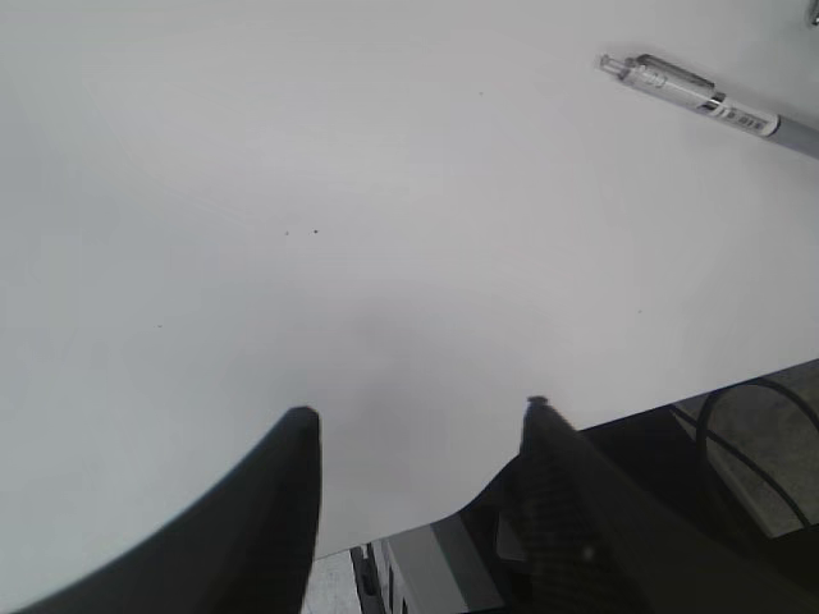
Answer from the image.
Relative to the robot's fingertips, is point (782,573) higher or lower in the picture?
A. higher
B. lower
B
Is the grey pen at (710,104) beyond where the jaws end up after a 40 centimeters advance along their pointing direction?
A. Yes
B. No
B
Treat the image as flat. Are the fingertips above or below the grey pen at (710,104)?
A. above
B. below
B
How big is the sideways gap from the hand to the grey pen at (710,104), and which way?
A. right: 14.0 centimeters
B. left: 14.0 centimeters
A
